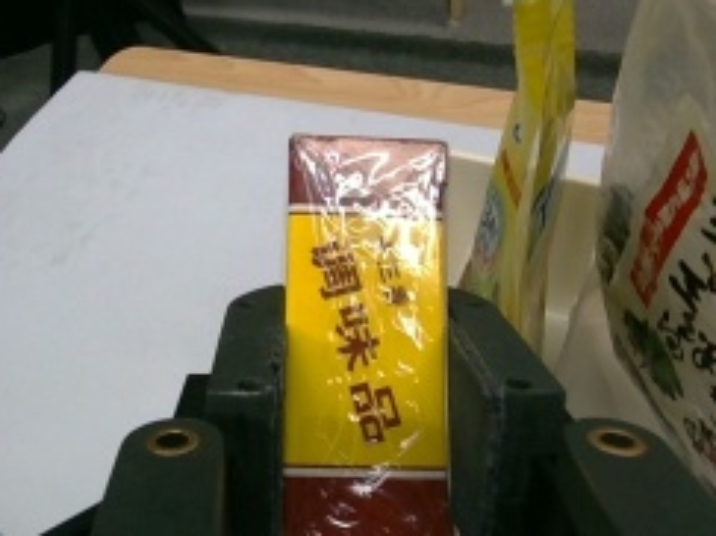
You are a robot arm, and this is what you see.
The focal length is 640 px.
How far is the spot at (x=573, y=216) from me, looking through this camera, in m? Roughly 0.293 m.
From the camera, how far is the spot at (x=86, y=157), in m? I'd estimate 0.471 m.
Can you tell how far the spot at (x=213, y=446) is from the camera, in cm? It's roughly 6.8 cm from the lens.
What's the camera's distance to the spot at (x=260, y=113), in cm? Looks like 47.4 cm.
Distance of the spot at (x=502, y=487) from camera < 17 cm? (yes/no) Yes.
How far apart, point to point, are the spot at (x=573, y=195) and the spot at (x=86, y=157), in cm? 35.4 cm or so.
